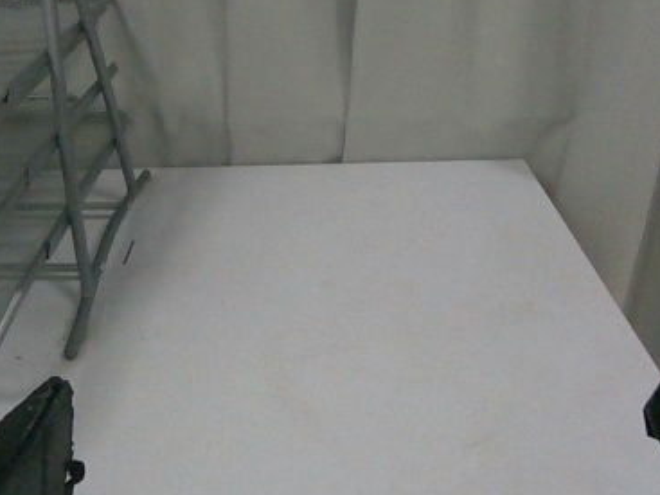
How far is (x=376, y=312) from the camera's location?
53.7 centimetres

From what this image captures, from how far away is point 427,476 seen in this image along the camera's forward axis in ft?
1.350

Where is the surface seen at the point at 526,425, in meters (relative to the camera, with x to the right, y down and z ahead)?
(0.118, 0.108, 0.447)

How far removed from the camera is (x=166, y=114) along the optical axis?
0.684 metres

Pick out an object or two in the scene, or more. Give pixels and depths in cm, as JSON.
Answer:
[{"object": "rack", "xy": [54, 103], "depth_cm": 45.8}]

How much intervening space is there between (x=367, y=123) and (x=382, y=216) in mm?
107

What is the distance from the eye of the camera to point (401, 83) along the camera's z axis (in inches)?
26.71

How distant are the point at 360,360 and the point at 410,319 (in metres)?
0.060

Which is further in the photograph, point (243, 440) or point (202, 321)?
point (202, 321)

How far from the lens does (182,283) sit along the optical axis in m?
0.558

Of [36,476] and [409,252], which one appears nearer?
[36,476]

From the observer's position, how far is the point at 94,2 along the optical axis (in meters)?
0.588

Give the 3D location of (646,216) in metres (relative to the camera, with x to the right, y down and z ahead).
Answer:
(0.304, -0.030, 0.710)

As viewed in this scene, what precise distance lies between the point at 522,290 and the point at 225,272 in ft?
0.761

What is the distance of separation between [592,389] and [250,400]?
0.719 feet

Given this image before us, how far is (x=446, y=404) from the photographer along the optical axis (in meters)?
0.460

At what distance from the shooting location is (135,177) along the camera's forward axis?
2.285 ft

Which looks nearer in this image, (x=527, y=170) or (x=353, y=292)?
(x=353, y=292)
